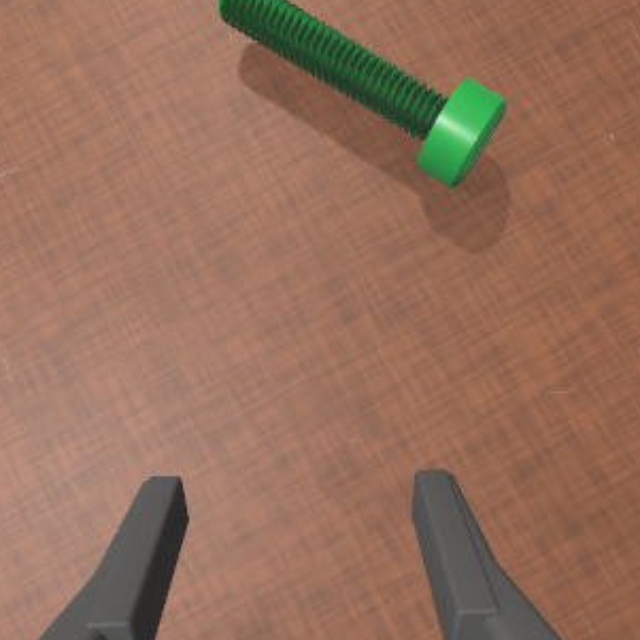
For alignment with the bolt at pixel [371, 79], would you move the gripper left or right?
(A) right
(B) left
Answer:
(A) right
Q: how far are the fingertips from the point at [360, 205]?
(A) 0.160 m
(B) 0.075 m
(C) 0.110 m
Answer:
(C) 0.110 m
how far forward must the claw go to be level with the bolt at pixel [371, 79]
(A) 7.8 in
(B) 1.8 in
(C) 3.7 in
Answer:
(C) 3.7 in
